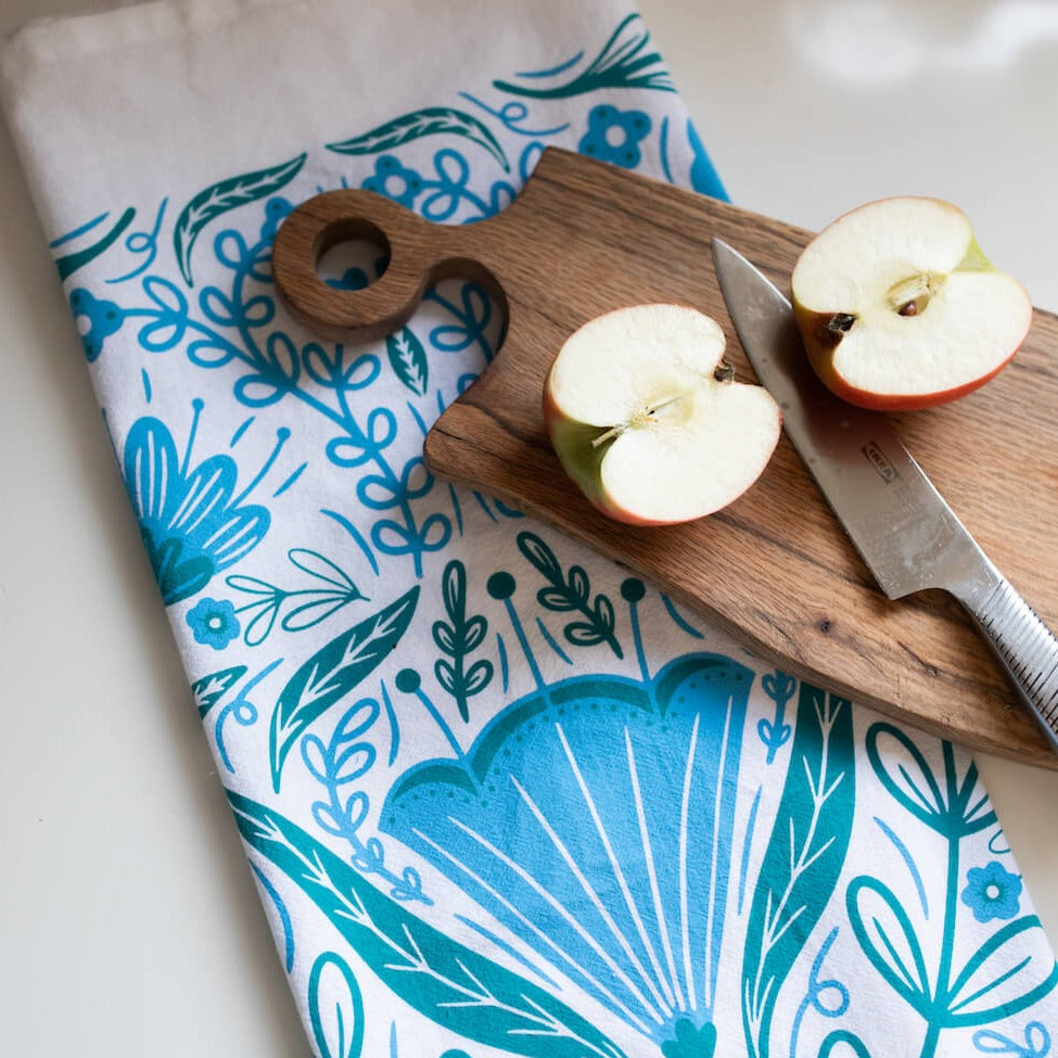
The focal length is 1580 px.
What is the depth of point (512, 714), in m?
0.49
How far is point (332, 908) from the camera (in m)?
0.47
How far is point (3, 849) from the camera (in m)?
0.49
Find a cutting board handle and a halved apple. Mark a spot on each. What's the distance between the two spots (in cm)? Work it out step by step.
Cutting board handle: pixel (400, 275), depth ~ 51.6 cm
Halved apple: pixel (906, 305), depth ~ 47.7 cm
Gap in the image plane ~ 15.7 cm
Depth gap = 51.6 - 47.7 = 3.9 cm
Straight-line distance = sqrt(gap in the image plane**2 + depth gap**2) = sqrt(15.7**2 + 3.9**2) = 16.2 cm
